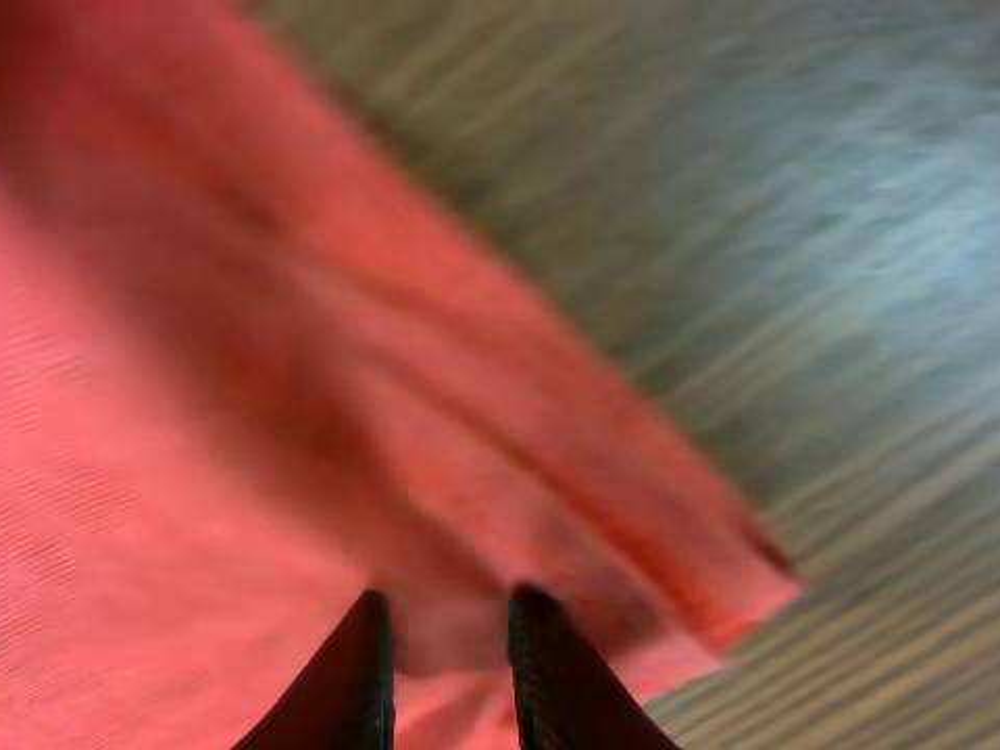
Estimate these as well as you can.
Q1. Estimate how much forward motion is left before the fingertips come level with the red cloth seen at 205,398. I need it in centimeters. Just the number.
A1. 0.6

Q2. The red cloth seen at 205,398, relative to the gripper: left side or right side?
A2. left

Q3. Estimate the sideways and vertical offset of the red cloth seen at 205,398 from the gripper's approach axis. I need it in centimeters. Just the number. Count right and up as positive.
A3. [-3.4, 3.1]

